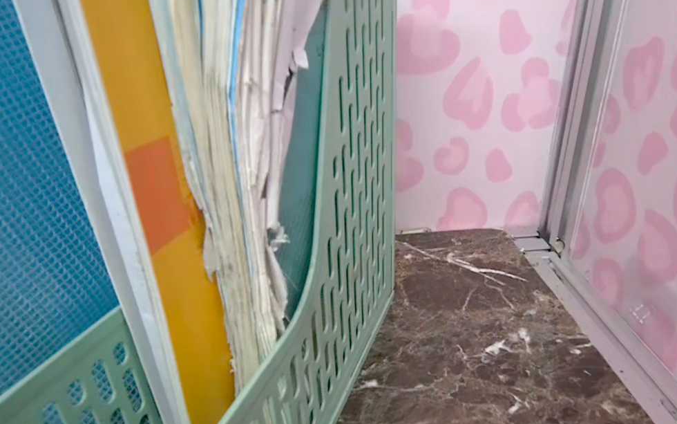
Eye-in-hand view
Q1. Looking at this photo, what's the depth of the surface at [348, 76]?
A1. 0.23 meters

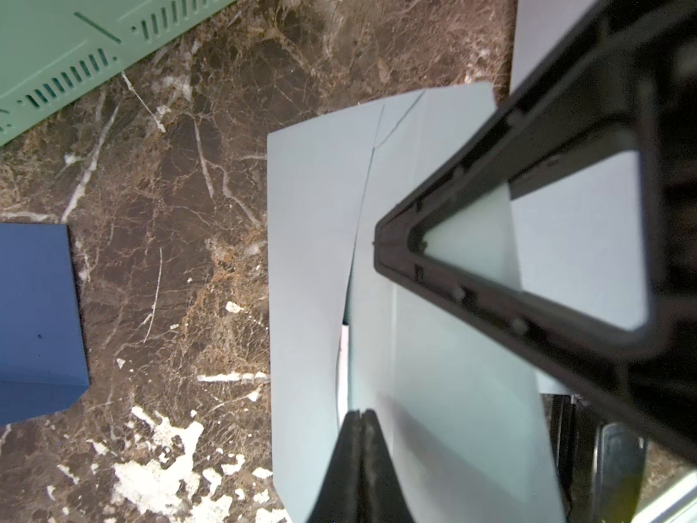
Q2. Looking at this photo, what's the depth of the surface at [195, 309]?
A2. 0.20 meters

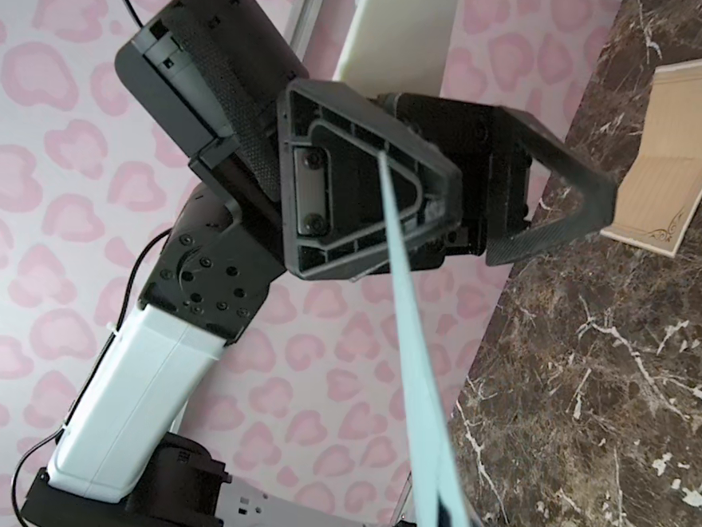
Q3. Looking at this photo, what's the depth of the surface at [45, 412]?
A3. 0.81 meters

